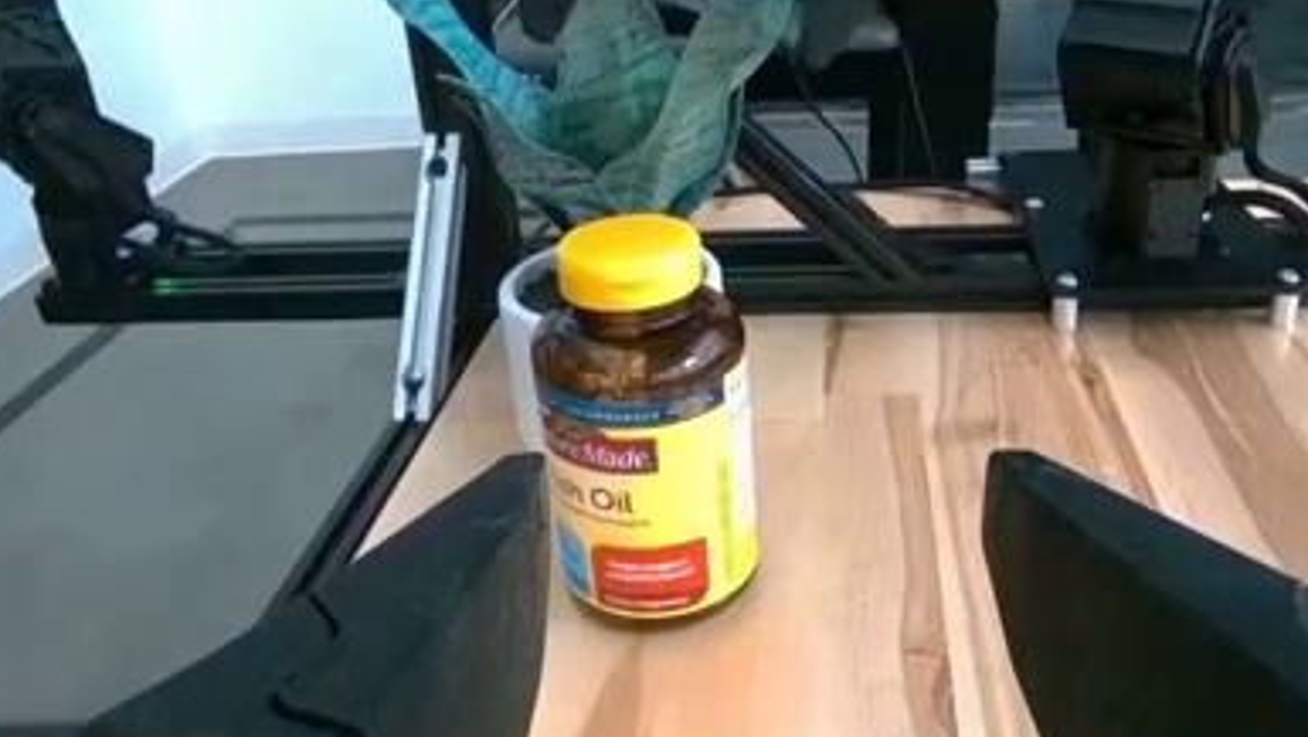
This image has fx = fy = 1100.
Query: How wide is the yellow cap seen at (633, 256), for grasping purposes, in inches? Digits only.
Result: 1.7
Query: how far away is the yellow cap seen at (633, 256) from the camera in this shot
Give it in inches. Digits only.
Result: 13.3
